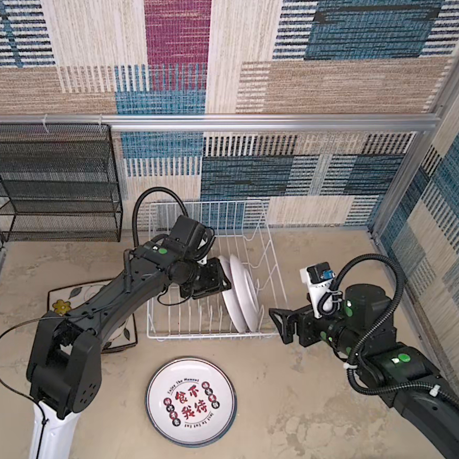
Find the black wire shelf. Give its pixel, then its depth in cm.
(39, 181), 111.2 cm
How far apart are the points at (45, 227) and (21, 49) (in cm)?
52.8
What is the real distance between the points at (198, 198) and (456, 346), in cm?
75.3
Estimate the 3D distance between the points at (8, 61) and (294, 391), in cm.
97.0
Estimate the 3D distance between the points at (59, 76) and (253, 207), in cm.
64.3
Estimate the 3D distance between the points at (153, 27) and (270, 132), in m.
0.39
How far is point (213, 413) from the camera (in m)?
0.86
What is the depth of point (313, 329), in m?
0.71
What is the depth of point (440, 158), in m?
0.97
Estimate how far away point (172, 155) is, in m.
1.07
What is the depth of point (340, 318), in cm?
67.4
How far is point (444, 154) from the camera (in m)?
0.95
